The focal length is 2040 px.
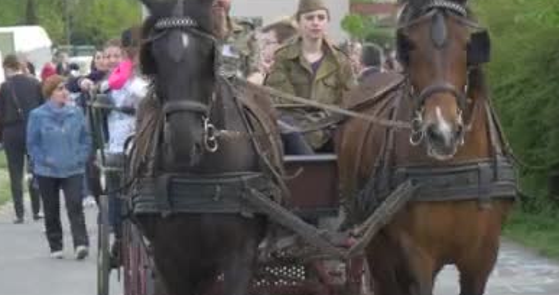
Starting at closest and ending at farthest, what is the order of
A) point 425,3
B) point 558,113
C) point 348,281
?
1. point 425,3
2. point 348,281
3. point 558,113

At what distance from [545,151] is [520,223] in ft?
2.81

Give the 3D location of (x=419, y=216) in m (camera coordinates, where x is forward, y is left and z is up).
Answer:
(10.08, -0.69, -0.34)

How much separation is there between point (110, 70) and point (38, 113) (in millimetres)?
3621

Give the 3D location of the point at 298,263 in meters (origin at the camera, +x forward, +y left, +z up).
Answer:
(11.82, -0.11, -0.67)

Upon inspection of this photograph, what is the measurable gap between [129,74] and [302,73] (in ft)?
5.08

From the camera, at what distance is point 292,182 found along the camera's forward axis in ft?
37.0

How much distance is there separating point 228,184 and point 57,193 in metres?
10.4

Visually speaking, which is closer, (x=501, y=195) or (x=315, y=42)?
(x=501, y=195)

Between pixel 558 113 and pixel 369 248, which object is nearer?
pixel 369 248

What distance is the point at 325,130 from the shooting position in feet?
39.0

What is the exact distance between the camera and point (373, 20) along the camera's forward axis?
7476 centimetres

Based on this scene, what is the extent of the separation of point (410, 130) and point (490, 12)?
15.8 m

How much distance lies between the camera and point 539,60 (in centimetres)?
2305

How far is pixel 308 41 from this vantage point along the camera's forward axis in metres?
12.3

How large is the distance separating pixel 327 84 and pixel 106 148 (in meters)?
2.26

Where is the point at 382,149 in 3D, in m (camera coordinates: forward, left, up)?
(10.54, -0.53, -0.01)

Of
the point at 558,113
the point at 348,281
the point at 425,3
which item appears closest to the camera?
the point at 425,3

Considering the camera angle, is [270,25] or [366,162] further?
[270,25]

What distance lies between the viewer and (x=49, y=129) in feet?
66.3

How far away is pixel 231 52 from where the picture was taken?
11.8m

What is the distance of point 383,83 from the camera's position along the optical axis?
38.6 ft

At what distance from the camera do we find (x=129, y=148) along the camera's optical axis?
11.5m
